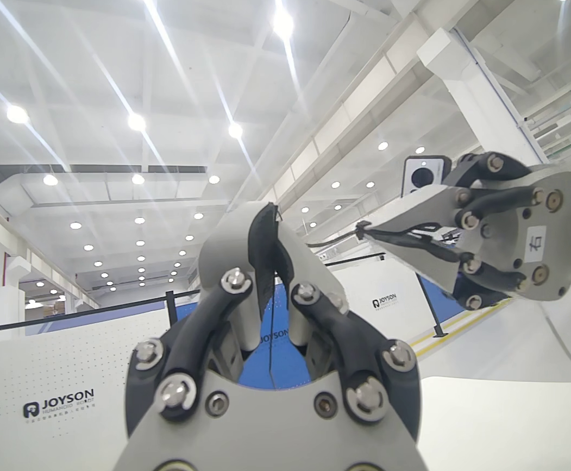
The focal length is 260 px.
So how far away from us is the surface at column 89, row 422 in this picture, in m?
1.32

How far does the camera sit from the surface at column 344, row 224, in m?
6.92

Which is farther out, the surface at column 390, row 328 or the surface at column 81, row 414?
surface at column 390, row 328

how far between the surface at column 82, row 444 and the surface at column 81, row 414
Report lengths in m.
0.16

What distance is the surface at column 56, row 322 from the camera at, in m?
1.39

How much distance separates the camera from the surface at column 82, row 444, in m?
1.28

How far from the camera would you say the surface at column 80, row 402 is, in m?
1.32

